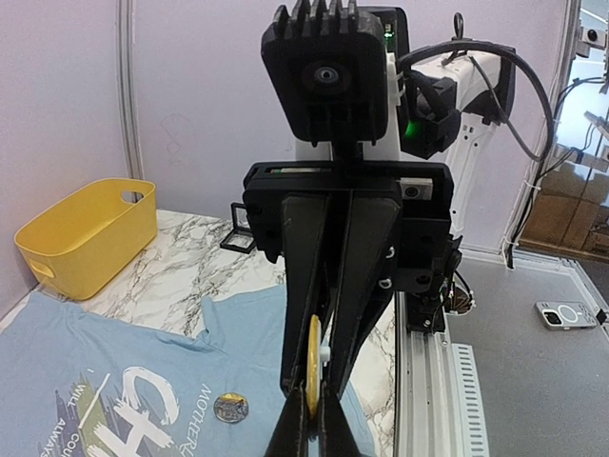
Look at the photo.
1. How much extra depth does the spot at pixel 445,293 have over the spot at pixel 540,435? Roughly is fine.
19 centimetres
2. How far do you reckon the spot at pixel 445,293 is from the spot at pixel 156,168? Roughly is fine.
78 centimetres
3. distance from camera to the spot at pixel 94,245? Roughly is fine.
47 centimetres
